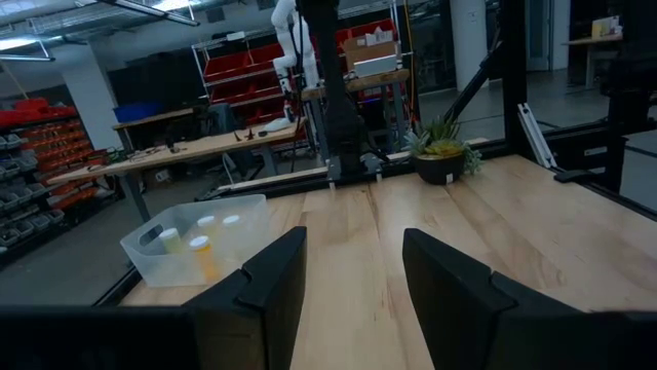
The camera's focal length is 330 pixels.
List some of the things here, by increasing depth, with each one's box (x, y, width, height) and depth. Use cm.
1. wooden workbench: [123, 156, 534, 214], 39.9 cm
2. clear plastic bin: [120, 195, 151, 92], 48.7 cm
3. potted succulent plant: [404, 117, 77, 68], 64.0 cm
4. cardboard box: [343, 33, 56, 38], 241.6 cm
5. wooden workbench: [48, 125, 248, 59], 263.1 cm
6. gray storage bin: [0, 229, 20, 19], 352.3 cm
7. gray storage bin: [0, 191, 20, 19], 355.7 cm
8. gray storage bin: [0, 160, 21, 18], 360.6 cm
9. gray storage bin: [4, 134, 19, 15], 364.0 cm
10. gray storage bin: [14, 221, 21, 17], 365.5 cm
11. gray storage bin: [12, 187, 21, 18], 367.9 cm
12. gray storage bin: [16, 156, 22, 16], 370.4 cm
13. gray storage bin: [28, 183, 19, 15], 374.4 cm
14. gray storage bin: [29, 215, 21, 16], 379.5 cm
15. gray storage bin: [44, 210, 21, 14], 390.6 cm
16. red storage bin: [15, 98, 33, 13], 394.4 cm
17. red storage bin: [247, 43, 37, 30], 403.1 cm
18. red storage bin: [204, 52, 45, 30], 406.4 cm

